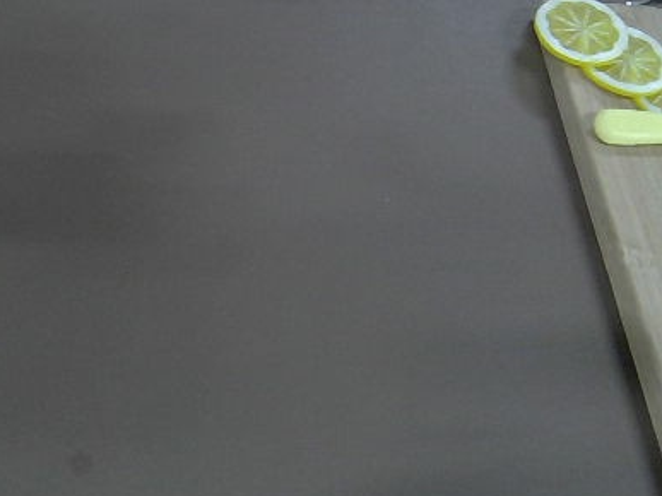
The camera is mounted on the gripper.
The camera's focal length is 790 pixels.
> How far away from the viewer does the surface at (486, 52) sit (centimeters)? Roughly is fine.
Approximately 51 cm.
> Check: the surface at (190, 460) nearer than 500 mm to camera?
Yes.
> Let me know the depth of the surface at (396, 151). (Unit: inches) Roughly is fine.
Approximately 18 in.
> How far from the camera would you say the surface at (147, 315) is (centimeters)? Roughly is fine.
Approximately 38 cm.
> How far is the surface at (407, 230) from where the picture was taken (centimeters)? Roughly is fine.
Approximately 43 cm.
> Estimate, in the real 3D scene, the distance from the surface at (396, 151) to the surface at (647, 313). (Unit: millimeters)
Approximately 159 mm.
